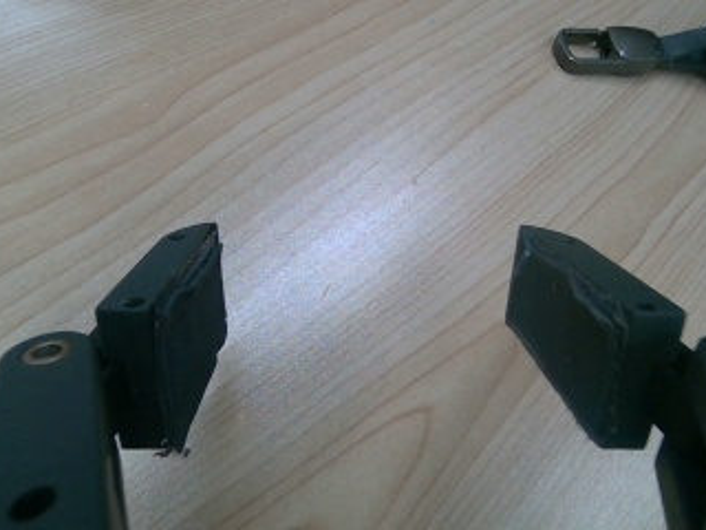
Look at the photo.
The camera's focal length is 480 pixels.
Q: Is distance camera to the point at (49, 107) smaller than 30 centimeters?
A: Yes
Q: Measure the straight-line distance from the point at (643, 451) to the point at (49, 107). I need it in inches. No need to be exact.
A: 8 inches
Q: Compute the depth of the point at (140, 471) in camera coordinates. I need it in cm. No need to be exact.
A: 11 centimeters
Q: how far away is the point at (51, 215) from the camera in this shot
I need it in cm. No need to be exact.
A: 13 centimeters
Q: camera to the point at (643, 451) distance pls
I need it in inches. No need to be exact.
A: 5 inches
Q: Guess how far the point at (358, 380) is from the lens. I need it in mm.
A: 125 millimeters
